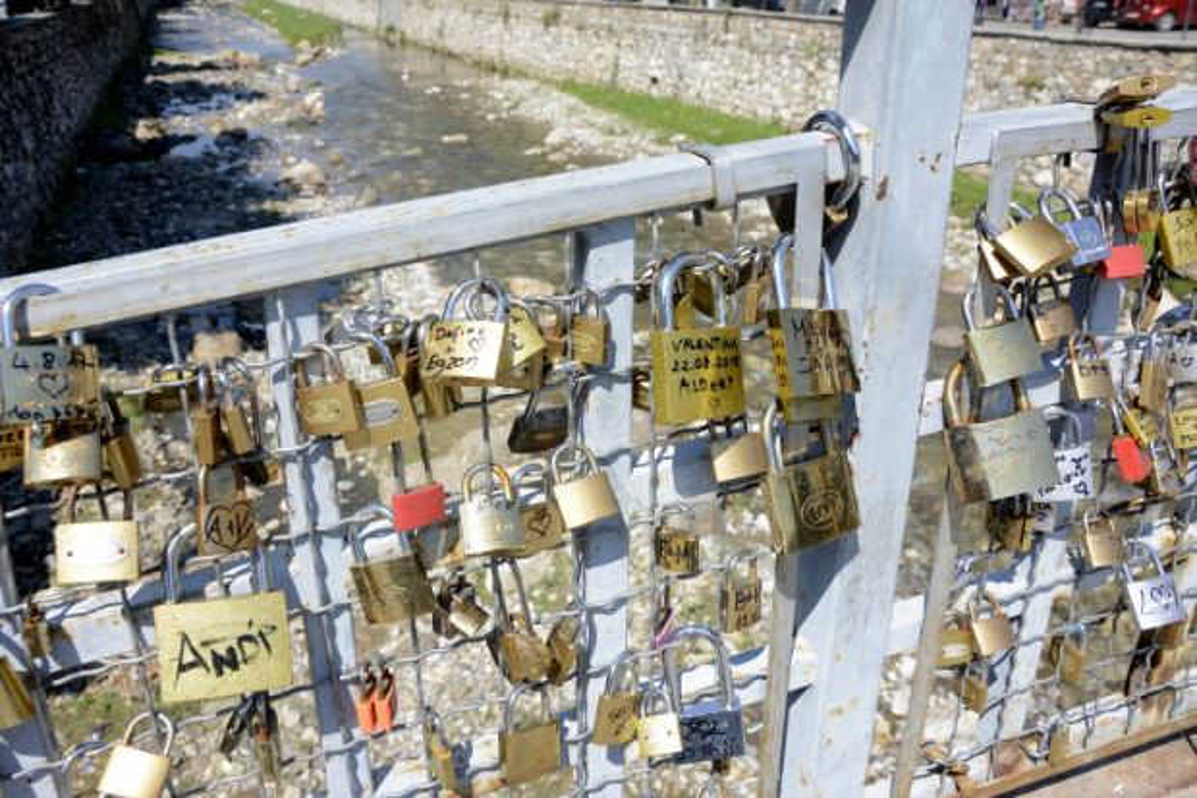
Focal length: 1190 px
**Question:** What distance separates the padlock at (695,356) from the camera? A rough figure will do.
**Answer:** The padlock at (695,356) sits about 67 centimeters away.

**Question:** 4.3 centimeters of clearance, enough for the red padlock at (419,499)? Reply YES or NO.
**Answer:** YES.

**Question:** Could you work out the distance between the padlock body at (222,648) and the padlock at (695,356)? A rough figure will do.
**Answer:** 30 centimeters or so.

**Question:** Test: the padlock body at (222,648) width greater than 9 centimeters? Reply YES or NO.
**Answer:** NO.

